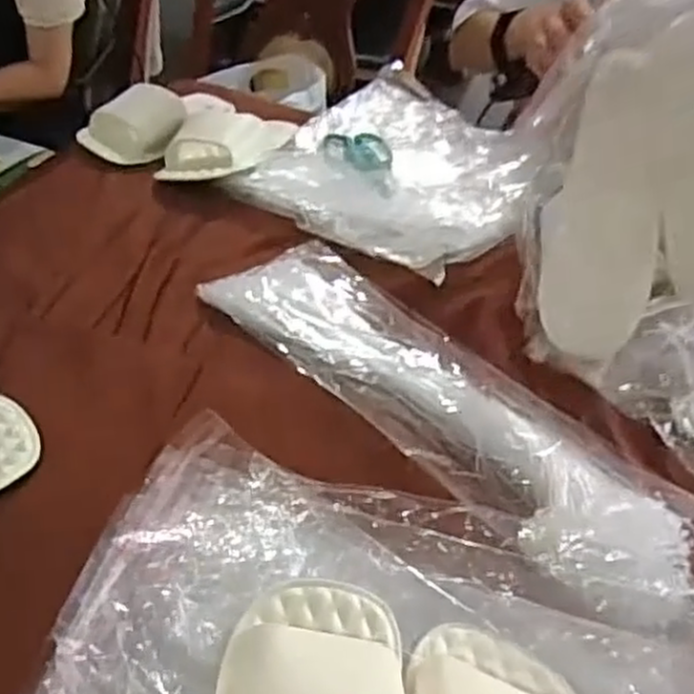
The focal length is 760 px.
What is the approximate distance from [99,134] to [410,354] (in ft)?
1.59

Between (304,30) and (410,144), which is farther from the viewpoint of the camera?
(304,30)

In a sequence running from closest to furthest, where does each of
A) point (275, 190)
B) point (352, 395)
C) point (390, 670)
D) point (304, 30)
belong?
point (390, 670) → point (352, 395) → point (275, 190) → point (304, 30)

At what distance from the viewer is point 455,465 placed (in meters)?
0.58

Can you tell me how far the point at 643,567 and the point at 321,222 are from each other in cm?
46.6

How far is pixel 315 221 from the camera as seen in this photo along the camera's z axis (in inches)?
32.63

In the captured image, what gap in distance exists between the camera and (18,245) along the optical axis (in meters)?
0.72

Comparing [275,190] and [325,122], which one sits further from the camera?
[325,122]

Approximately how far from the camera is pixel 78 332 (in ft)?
2.04

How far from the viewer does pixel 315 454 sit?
1.845 feet

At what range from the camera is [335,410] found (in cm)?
59.8

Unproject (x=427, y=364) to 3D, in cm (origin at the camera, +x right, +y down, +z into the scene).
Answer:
(5.7, 1.8, 63.2)

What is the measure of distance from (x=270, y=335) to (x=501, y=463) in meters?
0.21

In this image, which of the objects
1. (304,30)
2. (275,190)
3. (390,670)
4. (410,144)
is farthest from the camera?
(304,30)

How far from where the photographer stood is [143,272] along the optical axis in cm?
71.3

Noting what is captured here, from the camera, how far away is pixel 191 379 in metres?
0.60

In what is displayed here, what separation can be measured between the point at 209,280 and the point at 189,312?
0.189 ft

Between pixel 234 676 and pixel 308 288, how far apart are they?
15.14 inches

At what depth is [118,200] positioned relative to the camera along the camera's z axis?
2.656 feet

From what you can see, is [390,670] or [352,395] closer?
[390,670]

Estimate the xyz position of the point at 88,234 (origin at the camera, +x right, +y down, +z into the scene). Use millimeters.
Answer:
(-261, -113, 757)

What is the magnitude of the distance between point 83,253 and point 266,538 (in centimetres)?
39.5

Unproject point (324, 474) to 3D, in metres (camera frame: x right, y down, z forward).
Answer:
(-0.018, 0.093, 0.545)
